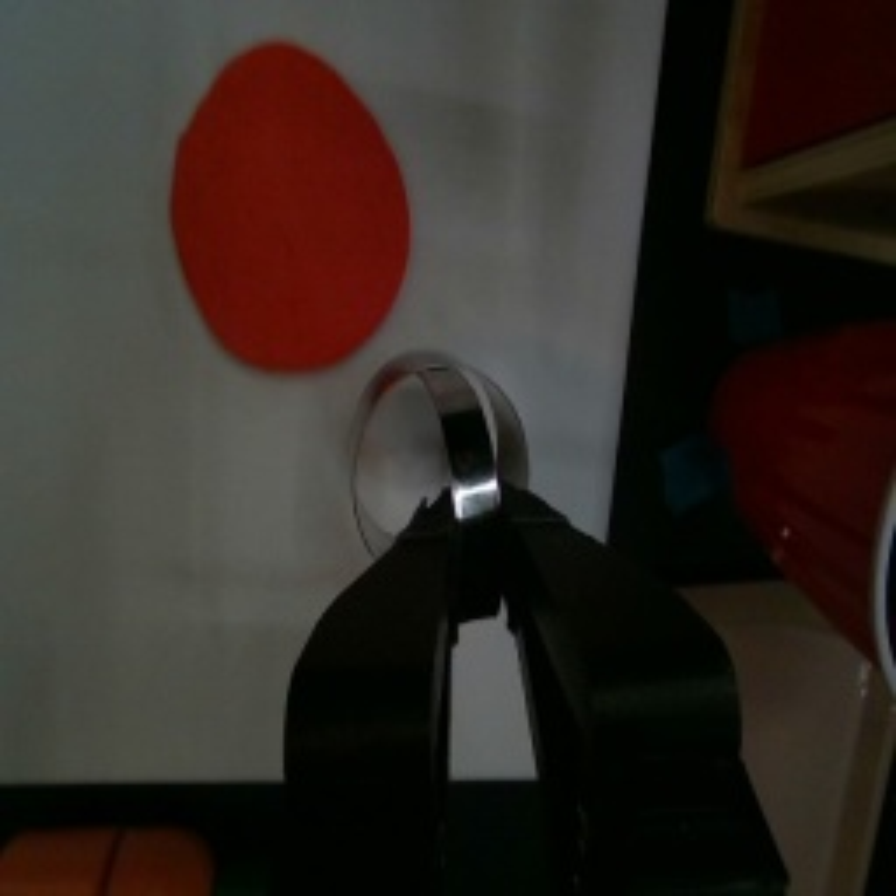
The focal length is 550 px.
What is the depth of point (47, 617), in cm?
22.7
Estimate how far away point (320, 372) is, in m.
0.23
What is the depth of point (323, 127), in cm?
21.9
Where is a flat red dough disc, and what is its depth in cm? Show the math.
Pixel: (292, 204)
Endpoints: (176, 239), (401, 175)
Apparent size = √((401 - 176)² + (239 - 175)²) = 234 px
Real size ≈ 9.2 cm
Depth = focal length × real size / apparent size = 550 × 9.2 / 234 = 21.6 cm
